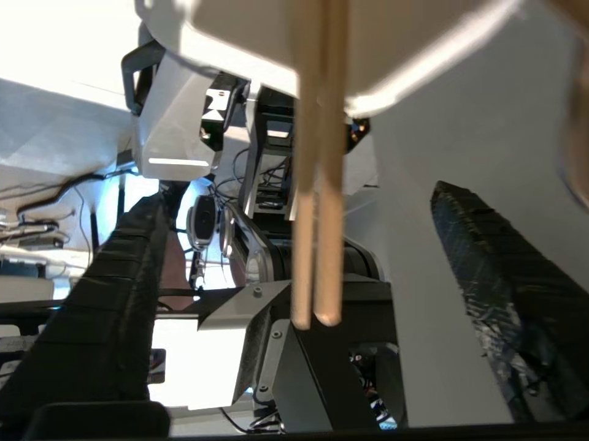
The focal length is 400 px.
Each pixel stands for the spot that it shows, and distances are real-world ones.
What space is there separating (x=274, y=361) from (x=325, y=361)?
82 mm

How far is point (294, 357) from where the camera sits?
41.0cm

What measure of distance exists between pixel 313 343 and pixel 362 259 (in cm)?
20.3

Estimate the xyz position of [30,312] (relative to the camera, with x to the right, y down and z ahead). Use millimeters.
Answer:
(-249, 87, 357)

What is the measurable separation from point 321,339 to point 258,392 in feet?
0.44

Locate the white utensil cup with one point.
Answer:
(367,55)

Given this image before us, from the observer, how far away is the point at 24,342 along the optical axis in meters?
0.36

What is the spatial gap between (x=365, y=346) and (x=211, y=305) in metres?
0.16

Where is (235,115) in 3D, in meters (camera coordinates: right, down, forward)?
(-0.114, -0.202, 0.762)

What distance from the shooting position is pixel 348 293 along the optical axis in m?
0.47

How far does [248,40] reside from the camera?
103 mm

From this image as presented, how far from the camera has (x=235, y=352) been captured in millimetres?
418

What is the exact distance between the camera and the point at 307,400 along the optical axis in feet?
1.26

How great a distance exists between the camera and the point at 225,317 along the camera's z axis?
0.40m

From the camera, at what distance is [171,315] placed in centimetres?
38.5

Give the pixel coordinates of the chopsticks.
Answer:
[317,184]
